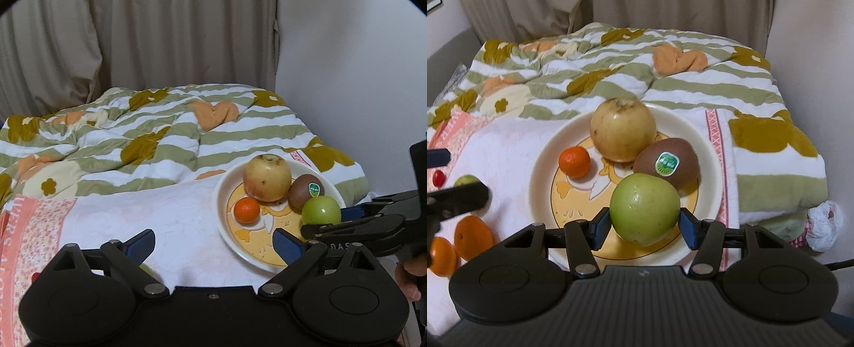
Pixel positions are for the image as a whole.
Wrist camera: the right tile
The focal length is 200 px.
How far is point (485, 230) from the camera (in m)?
0.162
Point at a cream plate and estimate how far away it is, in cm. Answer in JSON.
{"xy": [544, 171], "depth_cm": 20.6}
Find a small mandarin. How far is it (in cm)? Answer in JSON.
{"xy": [574, 162], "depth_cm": 19.7}
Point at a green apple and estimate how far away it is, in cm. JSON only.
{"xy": [645, 208], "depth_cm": 11.8}
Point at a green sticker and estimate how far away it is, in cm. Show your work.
Location: (667, 163)
Edges: (656, 159), (676, 170)
Size in pixels = sqrt((676 - 656)**2 + (170 - 159)**2) = 23 px
Actual size ~ 1.9 cm
Depth = focal length * actual size / size in pixels = 200 * 1.9 / 23 = 16.5 cm
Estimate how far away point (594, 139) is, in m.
0.199
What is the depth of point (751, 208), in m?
0.330
